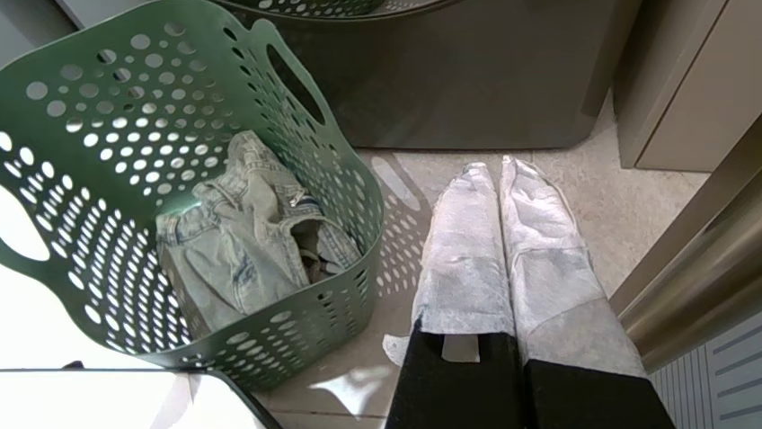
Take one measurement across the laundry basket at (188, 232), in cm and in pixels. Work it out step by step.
True size: about 43.0 cm
Opposite edges: (67, 37), (281, 380)
Apparent size = sqrt((281 - 67)^2 + (380 - 37)^2) = 404 px
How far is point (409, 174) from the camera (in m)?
0.872
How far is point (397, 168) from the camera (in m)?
0.874
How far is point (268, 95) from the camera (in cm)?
70.2
